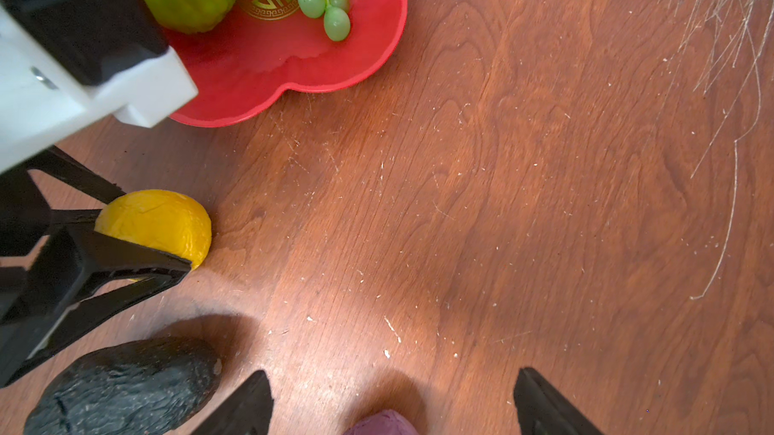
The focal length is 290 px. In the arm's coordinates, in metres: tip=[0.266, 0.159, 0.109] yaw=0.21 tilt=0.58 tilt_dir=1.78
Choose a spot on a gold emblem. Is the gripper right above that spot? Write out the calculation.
Gold emblem: pixel (269, 1)
Going straight down, the gripper lands at: (391, 317)
Offset right in the image ≈ -0.091 m
Offset up in the image ≈ 0.219 m
Image right, in the arm's axes = (cos(yaw), sin(yaw)) = (cos(0.21), sin(0.21)) = (0.978, 0.208)
Image up, in the arm's axes = (-sin(yaw), cos(yaw)) = (-0.208, 0.978)
Move = offset right · image right + offset up · image up = -0.091 · (0.978, 0.208) + 0.219 · (-0.208, 0.978) = (-0.135, 0.195) m
Goal = tip + move = (0.266, 0.159) + (-0.135, 0.195) = (0.131, 0.354) m
Distance to move = √((-0.135)² + 0.195²) = 0.237 m
Lined up (within 0.02 m)? 0.237 ≥ 0.02, so no
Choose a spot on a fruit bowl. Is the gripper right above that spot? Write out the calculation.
Fruit bowl: pixel (269, 52)
Going straight down, the gripper lands at: (391, 317)
Offset right in the image ≈ -0.090 m
Offset up in the image ≈ 0.181 m
Image right, in the arm's axes = (cos(yaw), sin(yaw)) = (cos(0.21), sin(0.21)) = (0.978, 0.208)
Image up, in the arm's axes = (-sin(yaw), cos(yaw)) = (-0.208, 0.978)
Move = offset right · image right + offset up · image up = -0.090 · (0.978, 0.208) + 0.181 · (-0.208, 0.978) = (-0.126, 0.158) m
Goal = tip + move = (0.266, 0.159) + (-0.126, 0.158) = (0.140, 0.317) m
Distance to move = √((-0.126)² + 0.158²) = 0.202 m
Lined up (within 0.02 m)? 0.202 ≥ 0.02, so no
